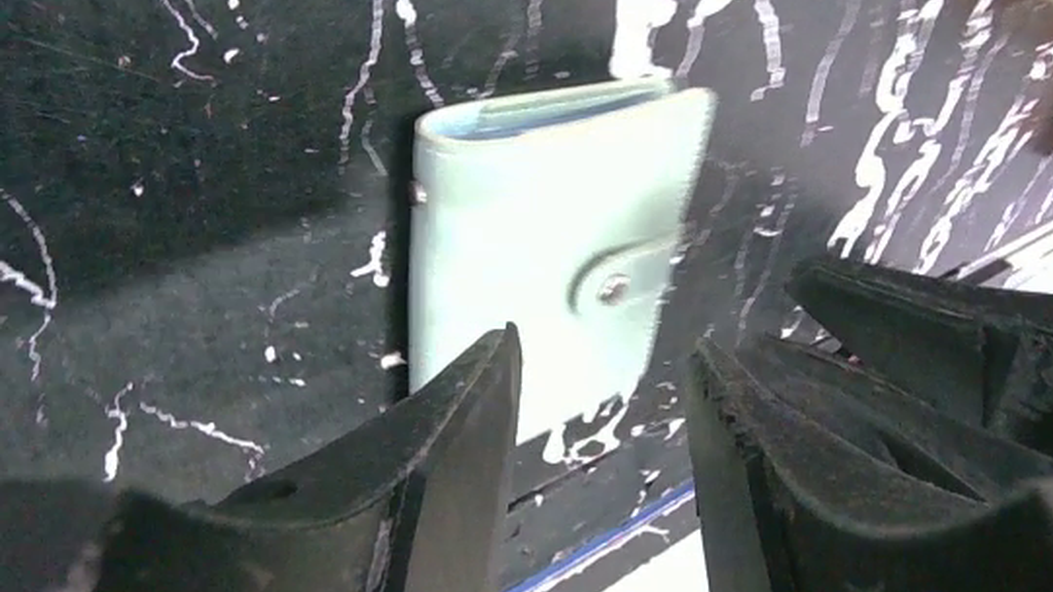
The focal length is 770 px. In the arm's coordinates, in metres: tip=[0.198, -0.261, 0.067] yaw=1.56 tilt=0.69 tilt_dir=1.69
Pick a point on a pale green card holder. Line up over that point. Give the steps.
Pale green card holder: at (551, 193)
Spot straight below the gripper: (493, 238)
Error right in the picture ≈ 0.016 m
Error up in the picture ≈ 0.005 m
Picture right, in the arm's axes = (cos(yaw), sin(yaw)) = (cos(1.56), sin(1.56)) = (0.011, 1.000)
Picture up, in the arm's axes = (-sin(yaw), cos(yaw)) = (-1.000, 0.011)
Move = error right · picture right + error up · picture up = 0.016 · (0.011, 1.000) + 0.005 · (-1.000, 0.011) = (-0.005, 0.016) m
Target = tip + move = (0.198, -0.261) + (-0.005, 0.016) = (0.193, -0.245) m
Length of the move = √((-0.005)² + 0.016²) = 0.017 m
Lined up before the move (within 0.02 m)? 0.017 < 0.02, so yes
